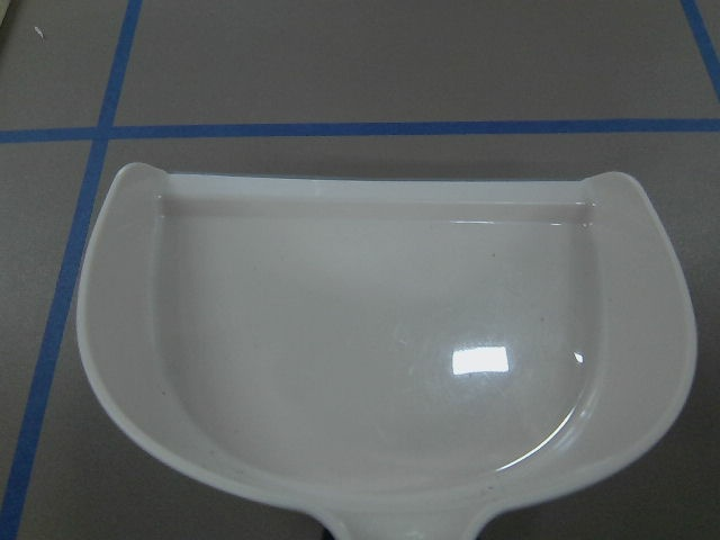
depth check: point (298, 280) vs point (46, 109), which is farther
The farther one is point (46, 109).
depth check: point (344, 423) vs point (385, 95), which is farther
The farther one is point (385, 95).
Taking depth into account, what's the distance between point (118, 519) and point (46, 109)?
approx 0.258 m
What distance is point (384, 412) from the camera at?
The camera is 0.241 m from point (384, 412).
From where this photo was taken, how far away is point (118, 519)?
Approximately 0.238 m.
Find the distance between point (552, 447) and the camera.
0.231 m or so.
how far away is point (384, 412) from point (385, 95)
approx 0.203 m
